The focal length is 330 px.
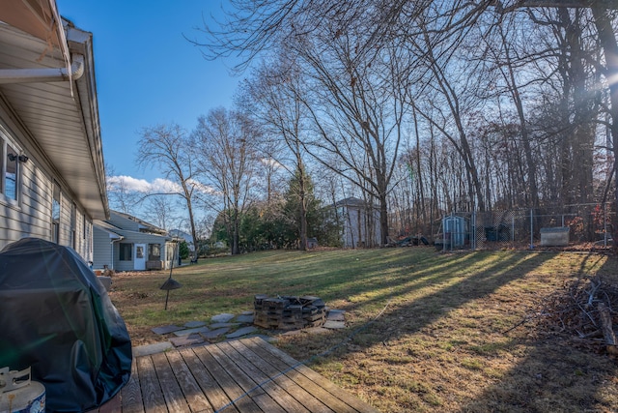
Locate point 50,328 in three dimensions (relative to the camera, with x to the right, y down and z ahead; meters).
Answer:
(-1.50, 0.71, 1.93)

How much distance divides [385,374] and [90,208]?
1445 cm

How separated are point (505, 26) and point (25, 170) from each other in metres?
6.91

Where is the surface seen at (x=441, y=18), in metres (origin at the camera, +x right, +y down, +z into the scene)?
(1.52, -2.15, 3.82)

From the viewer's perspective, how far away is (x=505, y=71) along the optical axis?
5.59 m

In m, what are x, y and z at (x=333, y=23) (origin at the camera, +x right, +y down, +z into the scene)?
(0.28, -2.04, 3.73)

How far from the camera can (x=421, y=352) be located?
3.53 meters

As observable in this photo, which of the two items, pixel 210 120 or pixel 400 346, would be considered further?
pixel 210 120

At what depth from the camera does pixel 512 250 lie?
11.0 metres

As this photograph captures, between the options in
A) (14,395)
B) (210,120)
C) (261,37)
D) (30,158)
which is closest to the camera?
(14,395)

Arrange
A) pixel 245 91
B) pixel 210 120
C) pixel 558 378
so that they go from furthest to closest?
pixel 210 120
pixel 245 91
pixel 558 378

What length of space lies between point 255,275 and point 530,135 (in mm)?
8607

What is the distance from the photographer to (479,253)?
439 inches

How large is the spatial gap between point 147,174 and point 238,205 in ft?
25.6

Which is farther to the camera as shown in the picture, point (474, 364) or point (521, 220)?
point (521, 220)

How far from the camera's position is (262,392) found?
2217 millimetres

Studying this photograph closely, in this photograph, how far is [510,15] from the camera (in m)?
4.26

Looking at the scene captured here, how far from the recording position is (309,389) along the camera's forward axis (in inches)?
88.8

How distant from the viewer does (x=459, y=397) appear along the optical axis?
2609mm

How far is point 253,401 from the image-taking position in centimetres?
208

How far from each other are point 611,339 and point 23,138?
7.45 m

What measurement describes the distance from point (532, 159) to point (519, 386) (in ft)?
50.3

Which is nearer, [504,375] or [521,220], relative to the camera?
[504,375]
